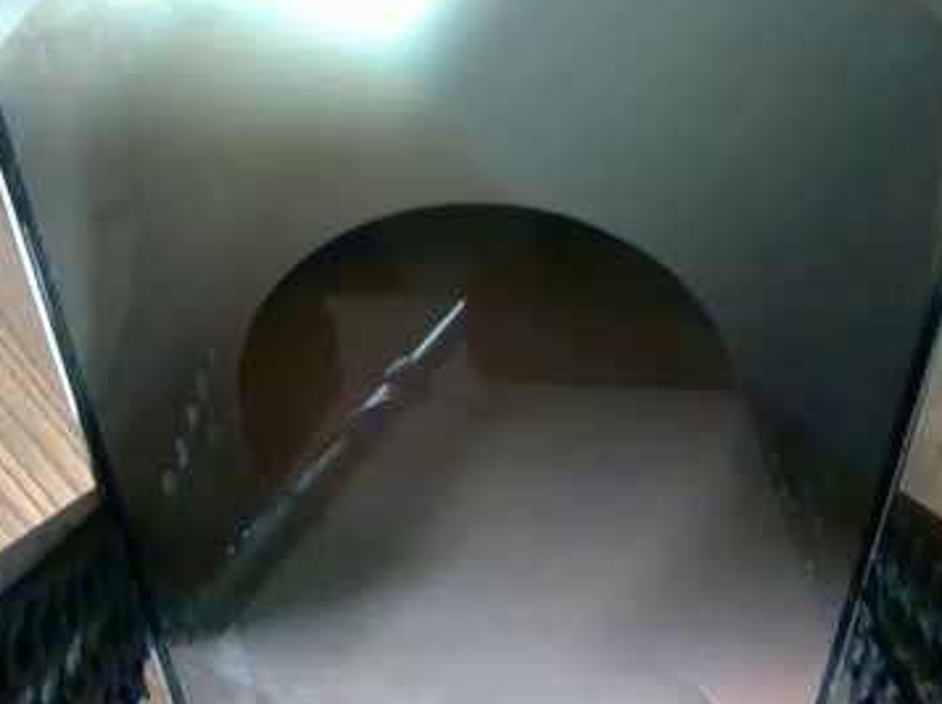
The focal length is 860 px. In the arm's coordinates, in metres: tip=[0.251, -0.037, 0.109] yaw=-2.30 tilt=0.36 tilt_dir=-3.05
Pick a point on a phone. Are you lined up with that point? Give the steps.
Phone: at (494, 98)
Spot straight below the gripper: (507, 536)
Error right in the picture ≈ 0.001 m
Error up in the picture ≈ 0.053 m
Picture right, in the arm's axes = (cos(yaw), sin(yaw)) = (cos(-2.30), sin(-2.30)) = (-0.666, -0.746)
Picture up, in the arm's axes = (-sin(yaw), cos(yaw)) = (0.746, -0.666)
Move = error right × picture right + error up × picture up = 0.001 × (-0.666, -0.746) + 0.053 × (0.746, -0.666) = (0.039, -0.036) m
Target = tip + move = (0.251, -0.037) + (0.039, -0.036) = (0.290, -0.073) m
Length of the move = √(0.039² + (-0.036)²) = 0.053 m
Lined up (within 0.02 m)? 0.053 ≥ 0.02, so no
